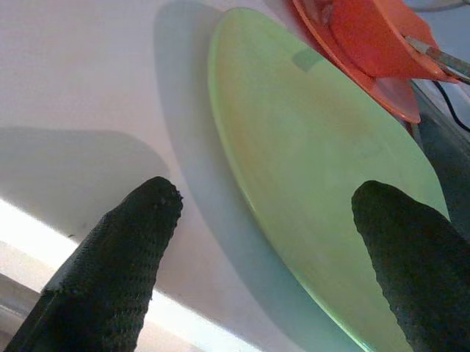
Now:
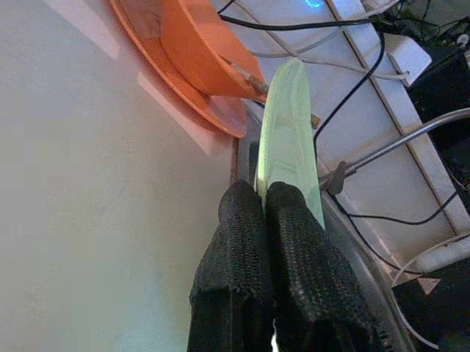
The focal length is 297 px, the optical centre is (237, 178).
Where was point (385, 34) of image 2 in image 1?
out of view
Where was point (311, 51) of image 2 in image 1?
out of view
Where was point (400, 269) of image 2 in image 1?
out of view
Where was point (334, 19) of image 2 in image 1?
out of view
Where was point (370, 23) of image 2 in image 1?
out of view
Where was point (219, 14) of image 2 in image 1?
out of view
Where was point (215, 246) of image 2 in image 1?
on the gripper
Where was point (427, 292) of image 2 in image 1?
out of view
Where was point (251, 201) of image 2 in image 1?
on the gripper
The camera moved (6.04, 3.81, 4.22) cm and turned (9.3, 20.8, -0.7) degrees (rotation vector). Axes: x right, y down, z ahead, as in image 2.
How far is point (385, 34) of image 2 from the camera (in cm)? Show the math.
Match in image 1: out of view, so can't triangulate
Depth by eye ~ 51.2 cm
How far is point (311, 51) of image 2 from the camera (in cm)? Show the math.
Match in image 1: out of view, so can't triangulate
Depth by eye ~ 52.0 cm
